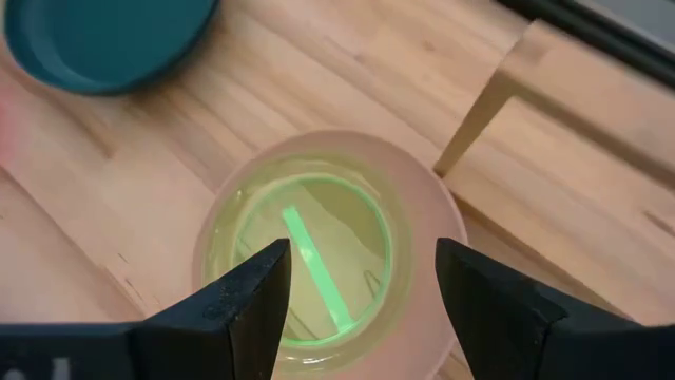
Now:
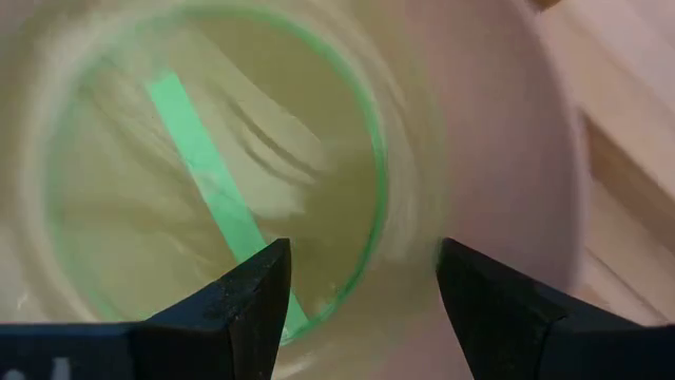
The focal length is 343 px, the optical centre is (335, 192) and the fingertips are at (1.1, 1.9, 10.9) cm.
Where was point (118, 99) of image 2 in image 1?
[269, 220]
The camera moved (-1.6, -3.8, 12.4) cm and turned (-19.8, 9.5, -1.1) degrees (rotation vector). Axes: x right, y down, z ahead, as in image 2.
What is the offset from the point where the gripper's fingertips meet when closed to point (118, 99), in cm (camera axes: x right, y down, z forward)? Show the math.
In image 1: (269, 220)
Lens distortion: small
With the camera's turn undone = (269, 220) rotated by (19.8, -9.5, 1.1) degrees = (204, 95)
Shift in x = 204 − 118 = 86 px
Pixels from centre = 204 − 335 = -131 px
Depth = (focal length × move right − pixels from centre × move ahead) / shift = (343 × (-1.6) − (-131) × 12.4) / 86 = (-548.8 − (-1624.4)) / 86 = 1075.6 / 86 = 12.5 cm
Right of the camera = (x − centre x) × depth / focal length = (118 − 335) × 12.5 / 343 = -7.9 cm
Down from the camera = (y − centre y) × depth / focal length = (99 − 192) × 12.5 / 343 = -3.4 cm
Offset = (right, down, depth) − fingertips = (-7.9, -3.4, 12.5) − (1.1, 1.9, 10.9) = (-9.0, -5.3, 1.6) cm
Between the fingers? no
